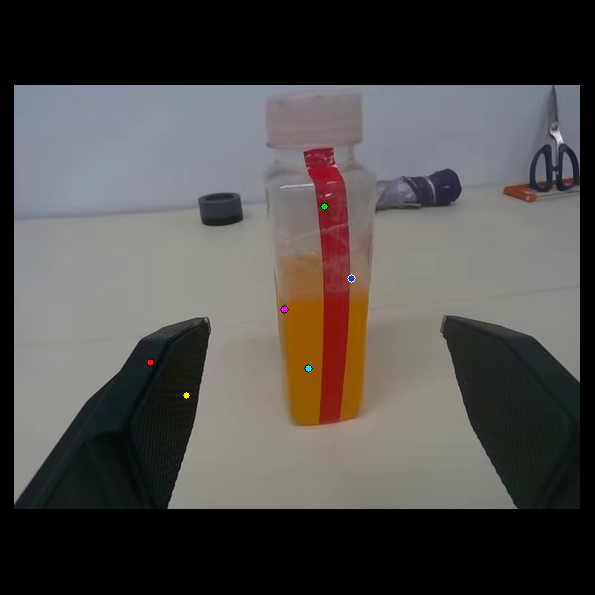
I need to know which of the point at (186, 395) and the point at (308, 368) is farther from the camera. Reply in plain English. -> The point at (308, 368) is further away.
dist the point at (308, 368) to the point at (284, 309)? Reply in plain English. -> Approximately 34 mm.
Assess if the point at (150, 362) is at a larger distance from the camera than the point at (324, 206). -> No
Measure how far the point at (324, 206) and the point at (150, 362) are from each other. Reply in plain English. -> Best guess: 91 mm.
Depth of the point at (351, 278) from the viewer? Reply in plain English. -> It's about 151 mm away.
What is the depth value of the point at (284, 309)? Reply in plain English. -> Around 160 mm.
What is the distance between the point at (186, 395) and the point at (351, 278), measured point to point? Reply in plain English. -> Around 90 mm.
